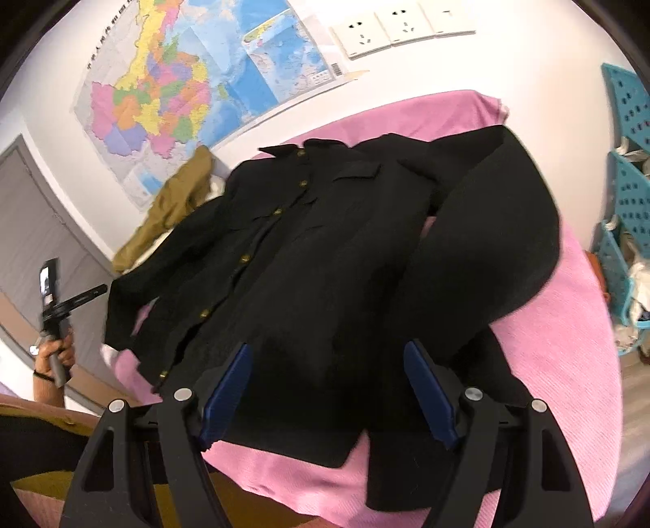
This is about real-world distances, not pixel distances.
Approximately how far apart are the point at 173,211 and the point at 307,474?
1.810 feet

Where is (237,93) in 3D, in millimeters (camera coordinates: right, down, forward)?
(-197, -419, 438)

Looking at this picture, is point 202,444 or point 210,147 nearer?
point 202,444

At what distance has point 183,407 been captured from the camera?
0.061 metres

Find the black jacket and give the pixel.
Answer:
(325,252)

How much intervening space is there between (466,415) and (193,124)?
2.469ft

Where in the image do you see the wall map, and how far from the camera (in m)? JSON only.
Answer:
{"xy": [170, 93], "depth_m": 0.441}

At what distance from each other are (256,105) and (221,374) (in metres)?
0.576

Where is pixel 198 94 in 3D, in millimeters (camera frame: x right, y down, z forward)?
(-310, -452, 444)

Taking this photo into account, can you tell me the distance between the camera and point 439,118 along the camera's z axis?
0.370 metres

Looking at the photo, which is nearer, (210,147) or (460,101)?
(460,101)

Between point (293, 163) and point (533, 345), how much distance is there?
38.4cm

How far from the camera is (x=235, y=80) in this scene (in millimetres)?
412

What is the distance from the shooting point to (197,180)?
0.494 m

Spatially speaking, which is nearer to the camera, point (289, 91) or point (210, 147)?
point (289, 91)

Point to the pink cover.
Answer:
(560,365)

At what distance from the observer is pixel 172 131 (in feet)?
1.770

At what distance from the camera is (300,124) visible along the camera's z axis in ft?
1.569

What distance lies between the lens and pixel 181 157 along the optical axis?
0.608 m

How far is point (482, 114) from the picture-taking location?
331 millimetres
